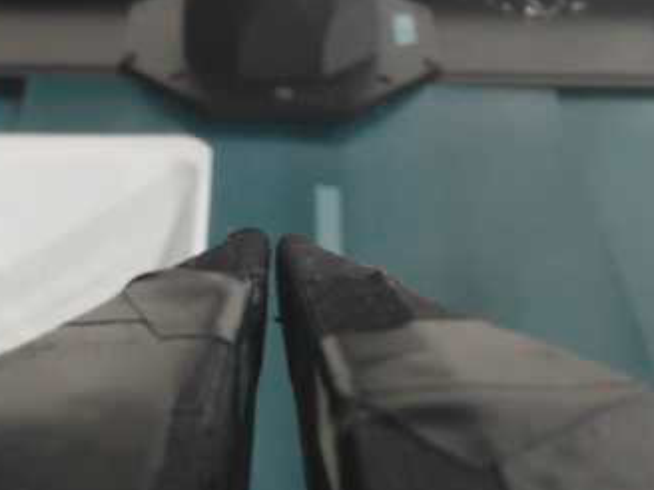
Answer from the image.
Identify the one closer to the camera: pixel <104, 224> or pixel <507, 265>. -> Pixel <104, 224> is closer to the camera.
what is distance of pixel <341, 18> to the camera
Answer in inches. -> It's roughly 30.4 inches from the lens.
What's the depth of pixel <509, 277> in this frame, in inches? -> About 25.8 inches from the camera.
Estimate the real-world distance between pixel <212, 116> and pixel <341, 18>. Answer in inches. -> They're about 3.9 inches apart.
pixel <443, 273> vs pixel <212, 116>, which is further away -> My answer is pixel <212, 116>.
